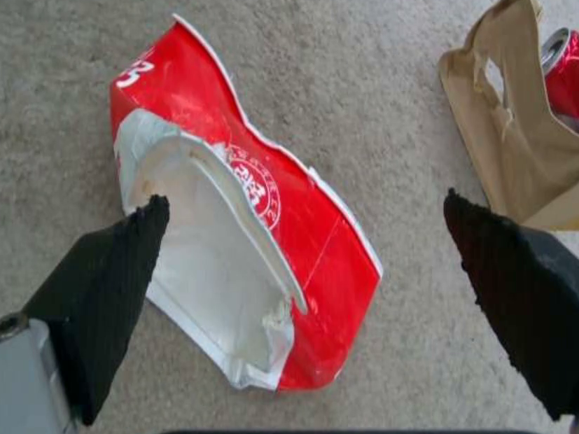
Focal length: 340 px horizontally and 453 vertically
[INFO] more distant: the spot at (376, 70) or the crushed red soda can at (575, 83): crushed red soda can at (575, 83)
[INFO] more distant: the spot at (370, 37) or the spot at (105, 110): spot at (370, 37)
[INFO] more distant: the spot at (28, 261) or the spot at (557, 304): spot at (28, 261)
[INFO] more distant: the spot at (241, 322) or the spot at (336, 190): spot at (336, 190)
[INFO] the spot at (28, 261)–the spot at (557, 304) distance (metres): 0.18
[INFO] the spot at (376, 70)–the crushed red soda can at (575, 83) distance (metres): 0.25
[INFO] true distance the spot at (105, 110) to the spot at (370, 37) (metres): 0.21
